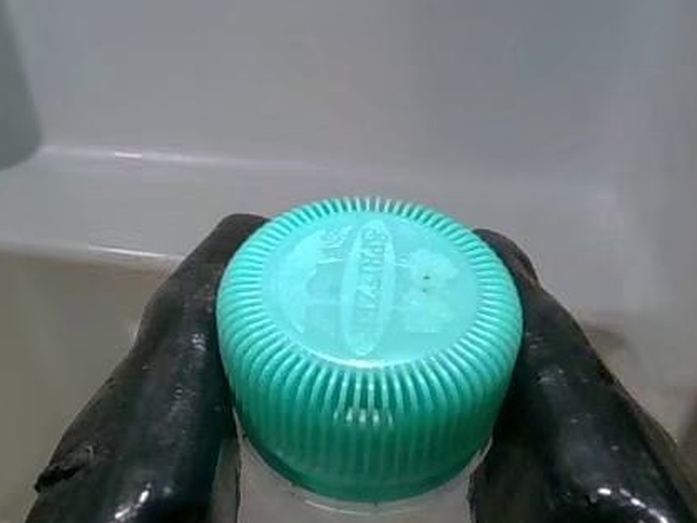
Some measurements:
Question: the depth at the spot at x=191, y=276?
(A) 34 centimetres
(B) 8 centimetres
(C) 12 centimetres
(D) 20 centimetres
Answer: (B) 8 centimetres

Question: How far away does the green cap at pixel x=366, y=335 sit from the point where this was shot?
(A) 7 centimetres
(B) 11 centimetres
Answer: (A) 7 centimetres

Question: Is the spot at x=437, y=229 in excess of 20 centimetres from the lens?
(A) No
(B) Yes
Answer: (A) No

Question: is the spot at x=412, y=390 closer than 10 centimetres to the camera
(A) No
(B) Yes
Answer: (B) Yes

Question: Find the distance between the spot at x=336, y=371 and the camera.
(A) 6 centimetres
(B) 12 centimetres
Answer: (A) 6 centimetres

